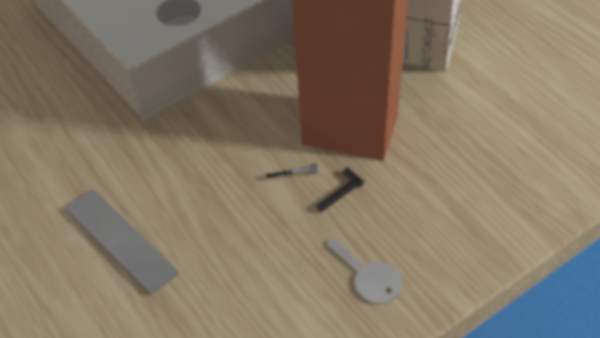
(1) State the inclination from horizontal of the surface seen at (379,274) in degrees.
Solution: 0°
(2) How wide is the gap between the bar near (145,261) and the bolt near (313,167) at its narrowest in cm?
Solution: 8.0 centimeters
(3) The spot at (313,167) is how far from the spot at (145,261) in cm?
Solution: 11.6 centimeters
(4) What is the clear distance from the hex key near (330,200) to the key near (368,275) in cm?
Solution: 2.0 centimeters
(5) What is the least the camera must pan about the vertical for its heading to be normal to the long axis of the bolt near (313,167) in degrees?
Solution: 9°
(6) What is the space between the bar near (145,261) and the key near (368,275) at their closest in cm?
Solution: 8.7 centimeters
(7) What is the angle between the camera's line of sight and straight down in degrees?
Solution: 40°
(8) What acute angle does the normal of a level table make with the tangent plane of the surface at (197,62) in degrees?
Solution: 0°
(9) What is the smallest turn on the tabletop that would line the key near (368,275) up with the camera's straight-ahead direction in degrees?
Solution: 56°
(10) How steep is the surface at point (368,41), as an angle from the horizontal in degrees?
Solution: 90°
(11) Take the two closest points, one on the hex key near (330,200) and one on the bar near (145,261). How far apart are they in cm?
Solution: 9.0 centimeters
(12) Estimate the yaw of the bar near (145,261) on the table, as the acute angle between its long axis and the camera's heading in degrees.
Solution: 40°
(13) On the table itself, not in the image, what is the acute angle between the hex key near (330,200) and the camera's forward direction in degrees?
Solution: 53°
